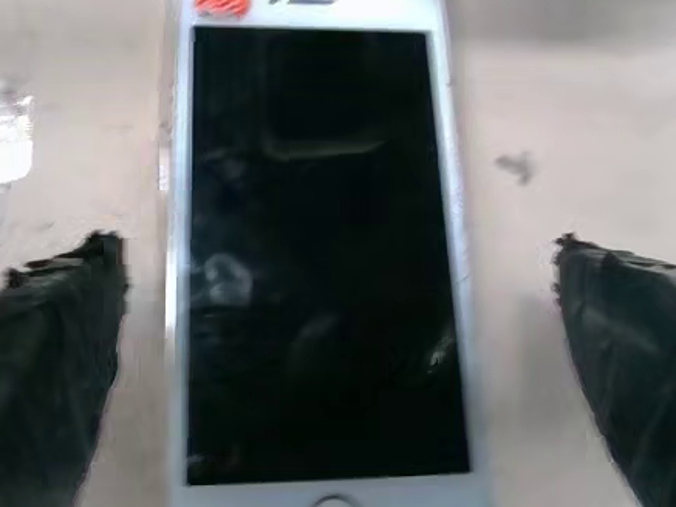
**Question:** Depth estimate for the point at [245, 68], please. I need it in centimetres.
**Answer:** Estimated at 11.7 centimetres.

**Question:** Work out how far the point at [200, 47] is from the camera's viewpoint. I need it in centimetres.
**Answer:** The point at [200, 47] sits about 11.6 centimetres away.

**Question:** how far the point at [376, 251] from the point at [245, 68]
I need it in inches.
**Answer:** approx 1.7 inches

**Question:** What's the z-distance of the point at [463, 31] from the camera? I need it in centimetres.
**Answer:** Close to 13.8 centimetres.

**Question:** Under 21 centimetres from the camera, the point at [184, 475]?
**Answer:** yes

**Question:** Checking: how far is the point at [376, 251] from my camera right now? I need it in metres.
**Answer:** It's about 0.114 metres away.

